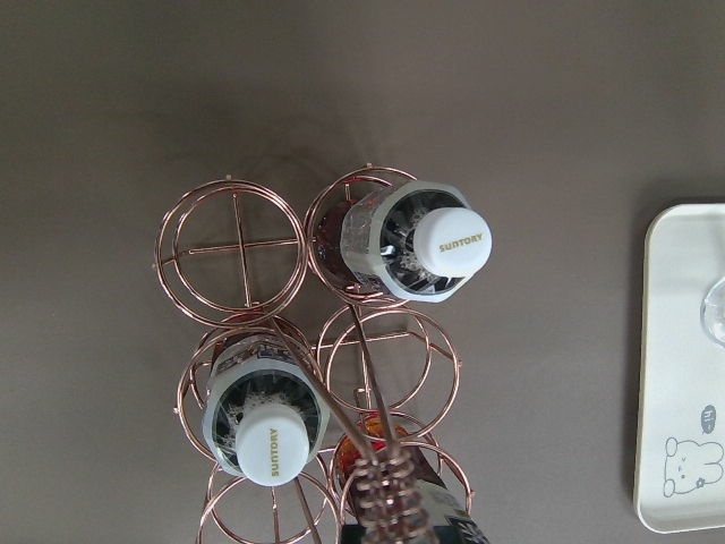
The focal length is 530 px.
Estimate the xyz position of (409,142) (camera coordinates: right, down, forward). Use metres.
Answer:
(0.038, -0.108, 0.430)

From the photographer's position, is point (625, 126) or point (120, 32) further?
point (625, 126)

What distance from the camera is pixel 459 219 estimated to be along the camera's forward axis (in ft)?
0.766

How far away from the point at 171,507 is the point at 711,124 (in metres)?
0.572

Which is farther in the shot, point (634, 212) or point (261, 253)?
point (634, 212)

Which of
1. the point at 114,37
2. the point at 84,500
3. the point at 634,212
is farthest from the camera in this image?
the point at 634,212

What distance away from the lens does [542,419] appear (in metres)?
0.475

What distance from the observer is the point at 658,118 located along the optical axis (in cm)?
45.7

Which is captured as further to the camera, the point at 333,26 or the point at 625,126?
the point at 625,126

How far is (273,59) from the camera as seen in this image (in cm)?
40.9

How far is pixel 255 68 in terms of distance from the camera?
0.408 meters

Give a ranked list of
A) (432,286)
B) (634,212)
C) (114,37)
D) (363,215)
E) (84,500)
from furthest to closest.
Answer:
(634,212) > (84,500) > (114,37) > (363,215) > (432,286)

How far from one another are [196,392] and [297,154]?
0.677ft

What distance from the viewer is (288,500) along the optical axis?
1.481 ft

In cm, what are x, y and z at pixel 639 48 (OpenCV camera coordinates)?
(23.6, -19.4, 44.8)

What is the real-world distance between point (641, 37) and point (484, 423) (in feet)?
1.177

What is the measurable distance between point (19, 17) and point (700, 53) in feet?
1.803

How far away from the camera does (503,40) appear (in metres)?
0.432

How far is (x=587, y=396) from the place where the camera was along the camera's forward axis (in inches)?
18.84

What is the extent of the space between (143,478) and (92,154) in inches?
10.30

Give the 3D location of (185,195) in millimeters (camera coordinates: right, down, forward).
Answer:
(-138, -62, 408)

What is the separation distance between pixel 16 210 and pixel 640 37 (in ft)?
1.716

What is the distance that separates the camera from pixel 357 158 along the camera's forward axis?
0.426 meters
